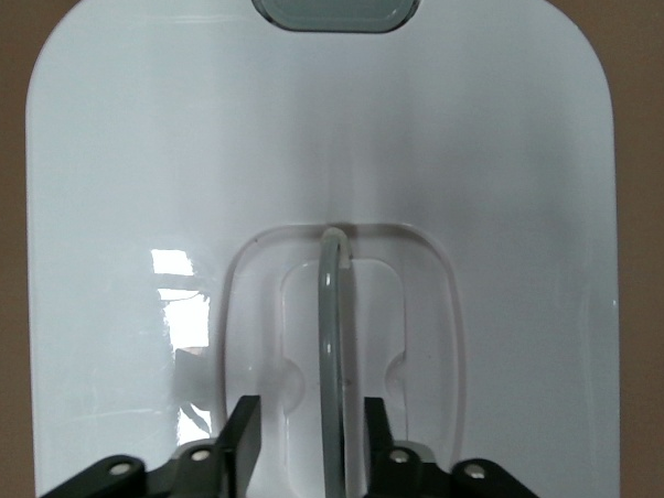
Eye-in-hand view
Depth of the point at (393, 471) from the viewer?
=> Roughly 10.8 cm
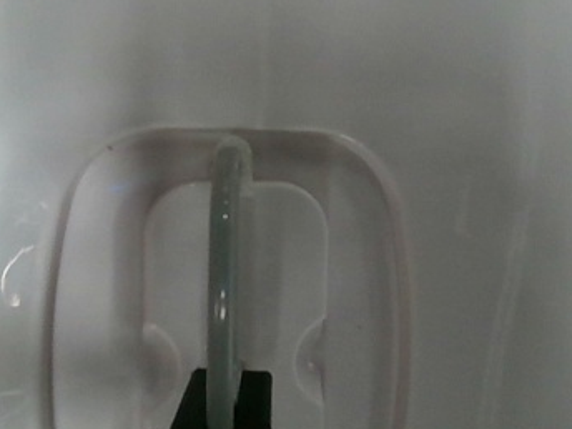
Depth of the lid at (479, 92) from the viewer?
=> Roughly 22.2 cm
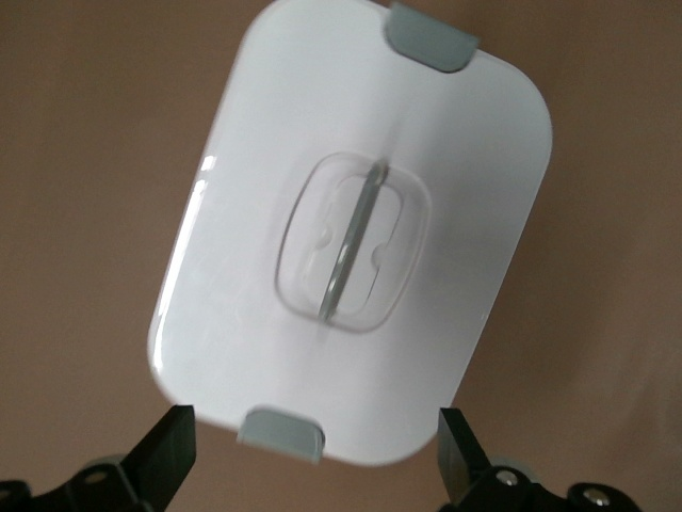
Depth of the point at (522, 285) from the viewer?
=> Roughly 42.7 cm
